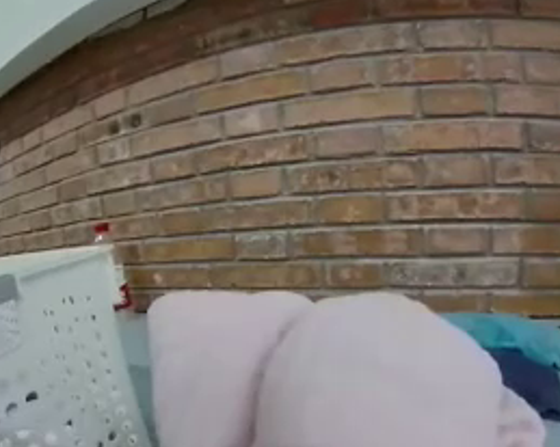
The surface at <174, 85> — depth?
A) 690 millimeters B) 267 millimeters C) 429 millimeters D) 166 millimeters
A

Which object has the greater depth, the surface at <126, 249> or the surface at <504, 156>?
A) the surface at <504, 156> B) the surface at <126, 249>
B

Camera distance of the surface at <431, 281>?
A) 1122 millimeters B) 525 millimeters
B

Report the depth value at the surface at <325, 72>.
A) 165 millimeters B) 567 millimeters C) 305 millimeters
B

